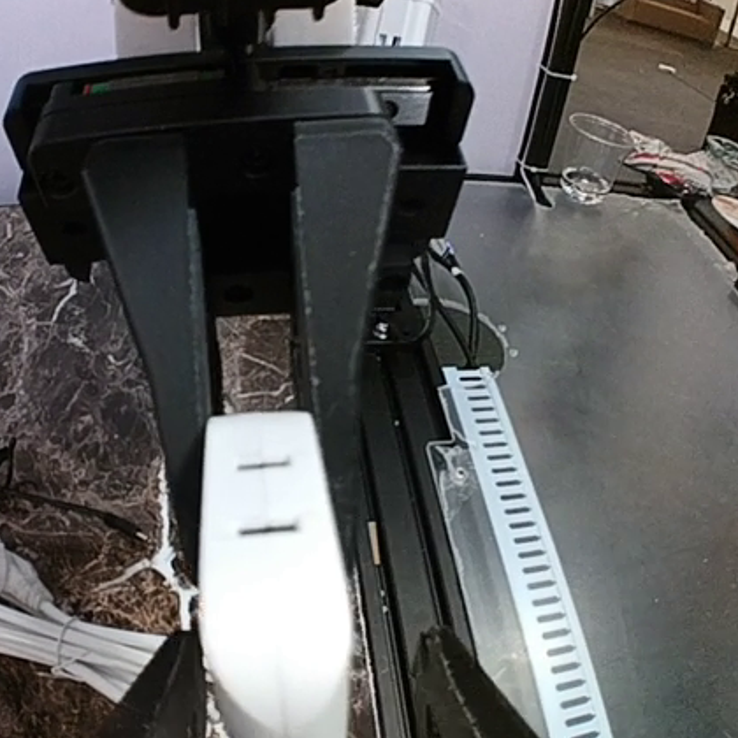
Operator: Would 'it's to the left of the white strip near (x=566, y=679)' be a correct hint for locating the small white plug near (x=4, y=573) in this photo?
1: yes 2: no
Robot: 1
Operator: If you packed items into a bag while scanning the picture left to right, would the white strip near (x=566, y=679) go in after the small white plug near (x=4, y=573)?
1: yes 2: no
Robot: 1
